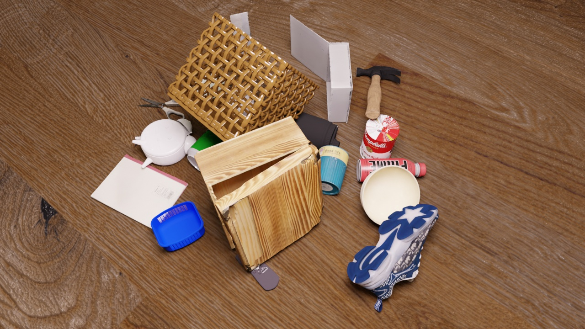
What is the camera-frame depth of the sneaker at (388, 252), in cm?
97.2
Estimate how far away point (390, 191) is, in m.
1.01
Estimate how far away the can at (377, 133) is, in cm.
112.2
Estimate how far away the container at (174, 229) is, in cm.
103.5
